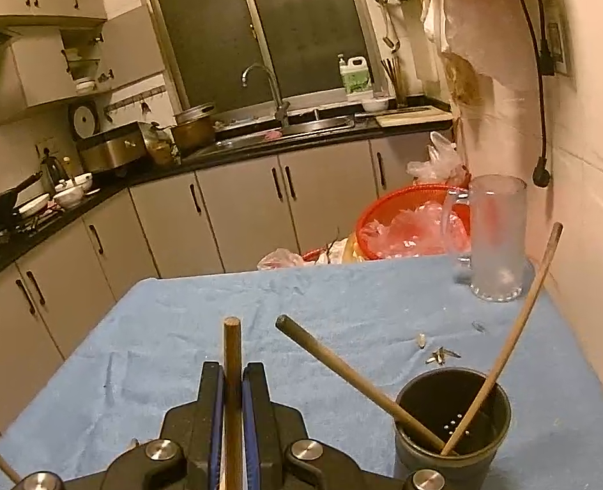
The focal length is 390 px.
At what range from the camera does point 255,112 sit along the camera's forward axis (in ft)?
6.871

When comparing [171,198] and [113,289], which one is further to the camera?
[171,198]

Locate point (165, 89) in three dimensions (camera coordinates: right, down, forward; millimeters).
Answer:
(-727, -888, 1995)

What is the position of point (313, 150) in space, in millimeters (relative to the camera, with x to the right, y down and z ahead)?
(55, -366, 1502)

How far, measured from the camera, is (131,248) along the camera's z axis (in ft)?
5.446

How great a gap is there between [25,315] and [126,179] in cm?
83.5

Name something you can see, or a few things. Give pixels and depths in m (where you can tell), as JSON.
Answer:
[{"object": "pale chopstick", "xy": [233, 350], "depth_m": 0.114}, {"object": "dark holder cup", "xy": [452, 433]}]

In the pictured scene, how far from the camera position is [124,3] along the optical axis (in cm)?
178.2

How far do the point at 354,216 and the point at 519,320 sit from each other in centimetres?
137.8

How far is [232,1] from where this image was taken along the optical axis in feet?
6.025

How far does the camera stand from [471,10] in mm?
564

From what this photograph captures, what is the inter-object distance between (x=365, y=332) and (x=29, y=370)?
3.651 ft

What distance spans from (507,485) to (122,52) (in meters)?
2.415

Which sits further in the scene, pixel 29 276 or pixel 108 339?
pixel 29 276

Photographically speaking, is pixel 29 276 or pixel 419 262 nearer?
pixel 419 262

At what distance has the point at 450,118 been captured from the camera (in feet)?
4.302

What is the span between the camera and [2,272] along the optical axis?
3.097 ft

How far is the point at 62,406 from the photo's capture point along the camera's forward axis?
407 millimetres
